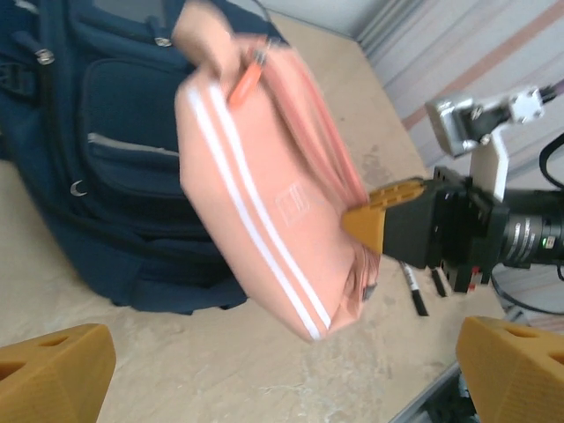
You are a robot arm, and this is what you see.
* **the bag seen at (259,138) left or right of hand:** Left
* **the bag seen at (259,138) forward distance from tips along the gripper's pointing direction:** 5.9 inches
